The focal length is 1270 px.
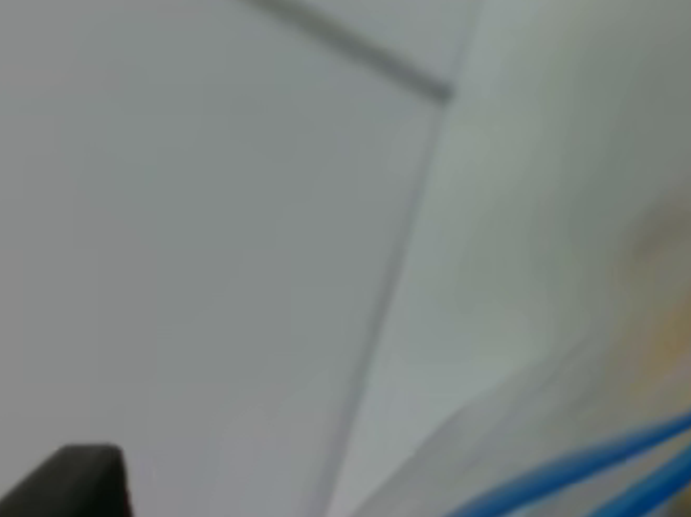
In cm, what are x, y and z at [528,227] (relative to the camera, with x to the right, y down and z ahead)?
(6.9, -1.2, 47.3)

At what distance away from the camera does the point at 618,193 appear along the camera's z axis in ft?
1.429

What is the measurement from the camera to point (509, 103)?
1.667ft

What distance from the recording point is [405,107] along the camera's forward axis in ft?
1.685

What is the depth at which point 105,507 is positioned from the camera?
0.379 ft

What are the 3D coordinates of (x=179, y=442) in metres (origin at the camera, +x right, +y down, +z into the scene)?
(-0.061, 0.068, 0.479)

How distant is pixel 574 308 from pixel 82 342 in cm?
17.3

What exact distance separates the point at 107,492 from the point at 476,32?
436 mm

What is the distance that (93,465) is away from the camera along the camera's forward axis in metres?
0.116

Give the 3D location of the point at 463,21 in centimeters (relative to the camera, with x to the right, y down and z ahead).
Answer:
(4.9, -9.9, 52.6)

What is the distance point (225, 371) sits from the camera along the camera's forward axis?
1.589 feet

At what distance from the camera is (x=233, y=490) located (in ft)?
1.611

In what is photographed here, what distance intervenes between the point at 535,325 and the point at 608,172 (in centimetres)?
6.0

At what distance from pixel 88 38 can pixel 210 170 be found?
0.210 feet

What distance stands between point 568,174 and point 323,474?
156mm

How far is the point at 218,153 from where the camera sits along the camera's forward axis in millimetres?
477

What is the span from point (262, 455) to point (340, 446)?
0.036 meters

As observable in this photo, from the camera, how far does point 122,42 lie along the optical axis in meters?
0.457
